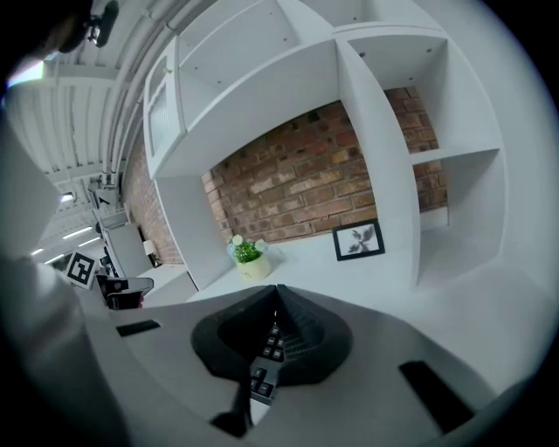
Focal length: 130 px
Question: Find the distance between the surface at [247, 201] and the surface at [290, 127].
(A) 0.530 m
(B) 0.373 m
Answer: B

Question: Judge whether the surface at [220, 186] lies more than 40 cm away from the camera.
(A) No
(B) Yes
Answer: B

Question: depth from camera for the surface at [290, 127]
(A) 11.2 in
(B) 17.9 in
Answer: B

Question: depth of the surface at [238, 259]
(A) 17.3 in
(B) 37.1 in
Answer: A

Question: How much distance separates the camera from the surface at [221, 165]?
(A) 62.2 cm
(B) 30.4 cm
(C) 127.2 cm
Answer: A

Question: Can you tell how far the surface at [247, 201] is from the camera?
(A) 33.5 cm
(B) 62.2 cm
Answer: B

